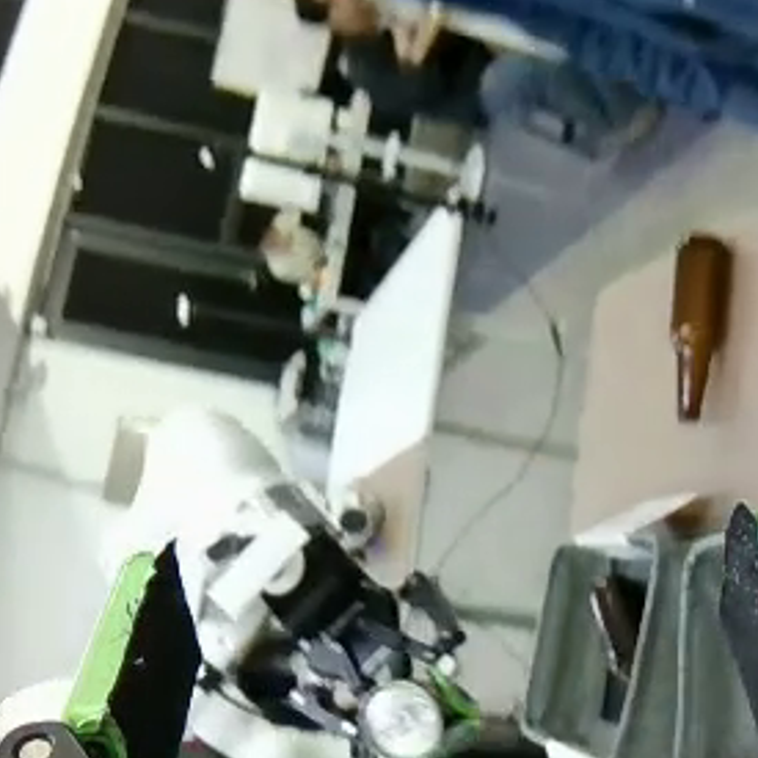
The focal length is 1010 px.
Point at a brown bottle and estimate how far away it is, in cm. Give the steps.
Pixel: (704, 257)
Opposite edges: (692, 421), (705, 236)
Span in the image = √((705 - 692)² + (421 - 236)²) = 185 px
Real span ≈ 19.2 cm
Distance = focal length · real span / span in the image = 1010 · 19.2 / 185 = 104.8 cm
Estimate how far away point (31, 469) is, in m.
5.537
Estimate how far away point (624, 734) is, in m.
0.814
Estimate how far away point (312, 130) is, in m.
5.245
